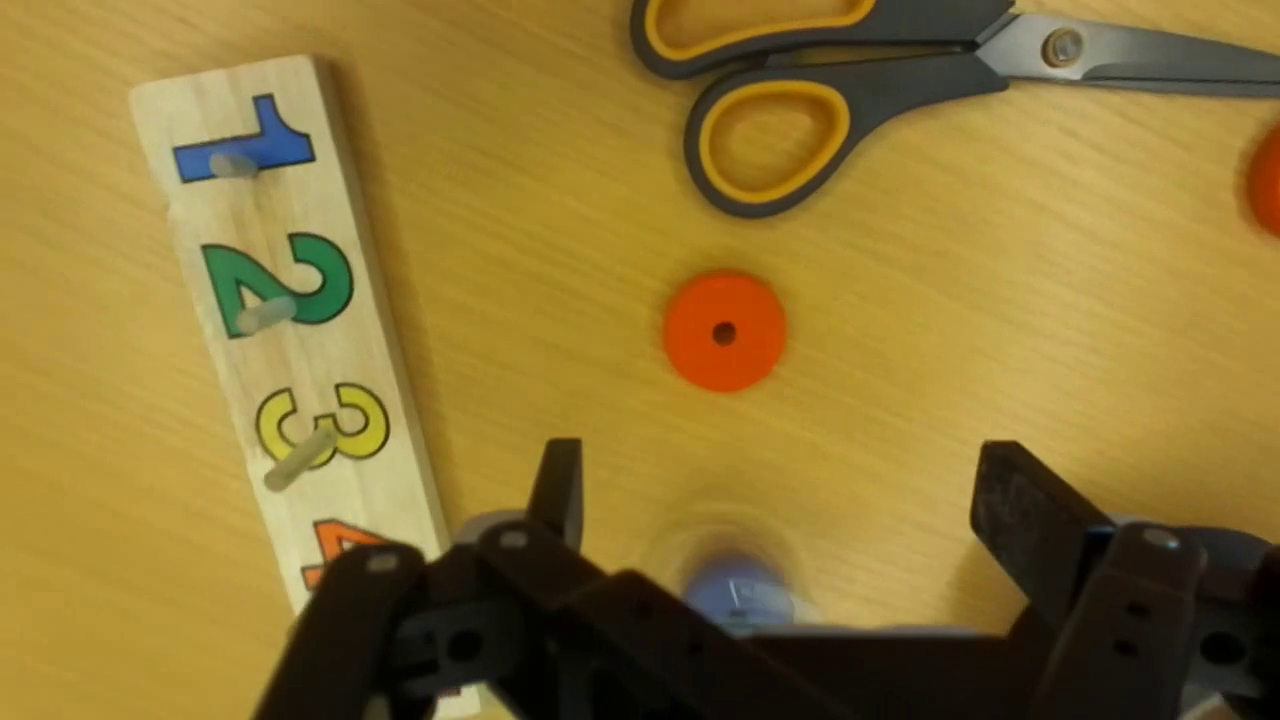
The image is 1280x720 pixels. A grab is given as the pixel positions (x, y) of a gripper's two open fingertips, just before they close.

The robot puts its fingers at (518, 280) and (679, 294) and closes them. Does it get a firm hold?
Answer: No

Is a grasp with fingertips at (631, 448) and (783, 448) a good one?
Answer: No

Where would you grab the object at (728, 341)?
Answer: [[636, 366], [811, 286]]

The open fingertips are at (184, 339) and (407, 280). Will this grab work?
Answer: Yes

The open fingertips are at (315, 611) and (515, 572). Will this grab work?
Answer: No

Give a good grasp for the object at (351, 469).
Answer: [[190, 354], [413, 294]]

